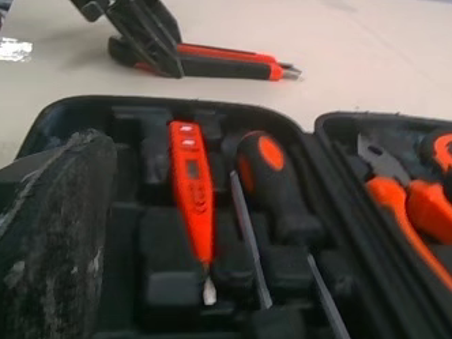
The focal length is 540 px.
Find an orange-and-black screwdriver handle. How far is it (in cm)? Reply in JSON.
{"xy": [268, 177], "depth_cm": 25.7}
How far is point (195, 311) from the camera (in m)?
0.189
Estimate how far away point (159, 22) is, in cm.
40.3
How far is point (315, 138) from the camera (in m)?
0.300
